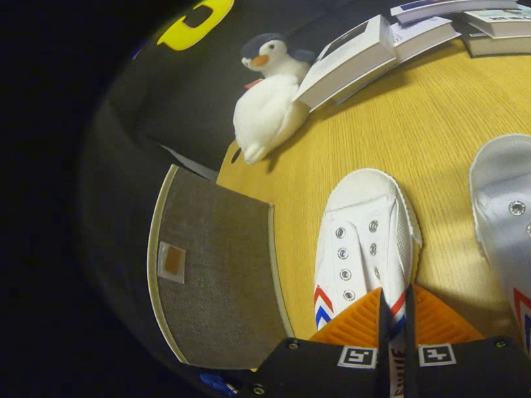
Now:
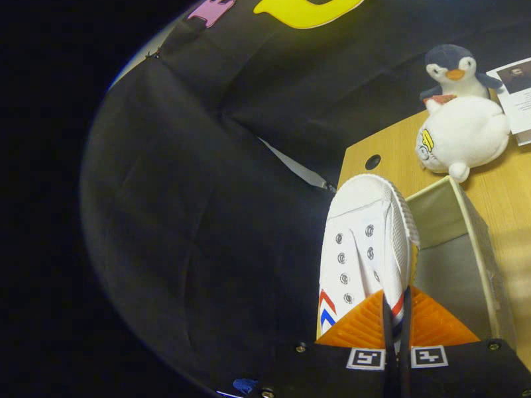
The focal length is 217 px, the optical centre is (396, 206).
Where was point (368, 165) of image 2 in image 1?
[233, 159]
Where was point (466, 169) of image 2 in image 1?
[259, 149]
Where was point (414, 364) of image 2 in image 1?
on the gripper
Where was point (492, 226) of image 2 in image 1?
[278, 205]
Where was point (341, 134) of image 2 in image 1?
[224, 131]
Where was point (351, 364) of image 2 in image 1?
on the gripper
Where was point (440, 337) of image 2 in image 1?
on the gripper
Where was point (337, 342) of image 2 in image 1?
on the gripper
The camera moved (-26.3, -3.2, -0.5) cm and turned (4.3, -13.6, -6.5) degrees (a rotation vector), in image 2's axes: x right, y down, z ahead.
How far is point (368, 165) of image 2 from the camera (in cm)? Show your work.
Match in image 1: (233, 159)
Lens distortion: too large to triangulate
Depth ~ 63.2 cm
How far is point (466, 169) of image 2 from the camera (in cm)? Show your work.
Match in image 1: (259, 149)
Lens distortion: too large to triangulate
Depth ~ 35.9 cm
